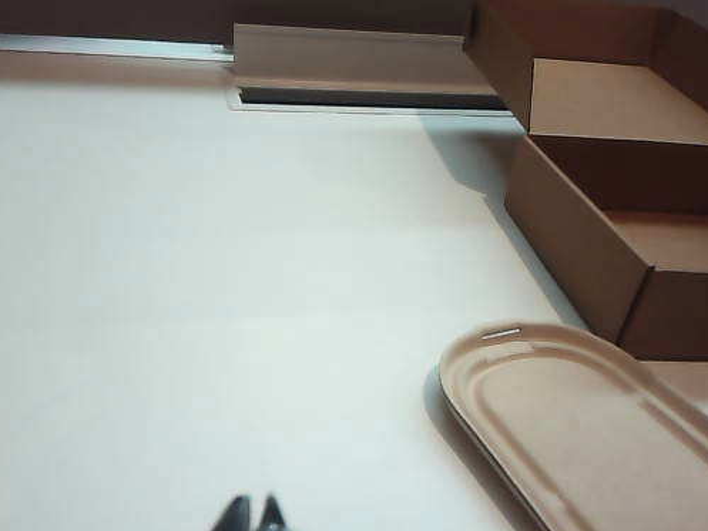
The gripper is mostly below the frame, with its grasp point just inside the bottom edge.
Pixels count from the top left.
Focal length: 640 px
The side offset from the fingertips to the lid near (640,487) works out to 15.4 cm right.
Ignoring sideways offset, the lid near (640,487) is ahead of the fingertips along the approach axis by 14.6 cm.
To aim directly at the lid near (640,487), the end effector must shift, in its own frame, down.
